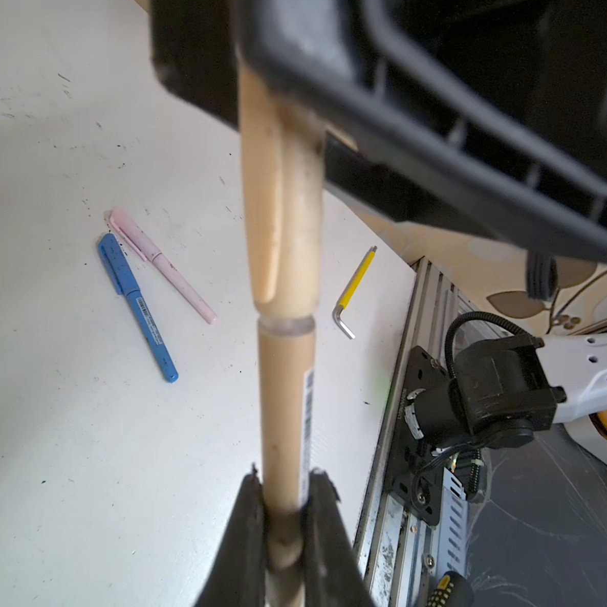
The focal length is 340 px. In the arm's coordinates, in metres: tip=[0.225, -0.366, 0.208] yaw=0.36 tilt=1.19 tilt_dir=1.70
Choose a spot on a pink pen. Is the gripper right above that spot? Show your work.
Pink pen: pixel (162, 265)
Where the gripper would land: (135, 549)
Offset right in the picture ≈ -0.031 m (measured in the arm's xy plane; from this camera angle, the point appears right of the landing spot)
Offset up in the picture ≈ 0.207 m
Picture right, in the arm's axes = (cos(yaw), sin(yaw)) = (cos(0.36), sin(0.36)) = (0.936, 0.352)
Picture up, in the arm's axes = (-sin(yaw), cos(yaw)) = (-0.352, 0.936)
Move = offset right × picture right + offset up × picture up = -0.031 × (0.936, 0.352) + 0.207 × (-0.352, 0.936) = (-0.102, 0.183) m
New position = tip + move = (0.225, -0.366) + (-0.102, 0.183) = (0.123, -0.183) m
Distance to move = √((-0.102)² + 0.183²) = 0.210 m
Lined up (within 0.02 m)? 0.210 ≥ 0.02, so no
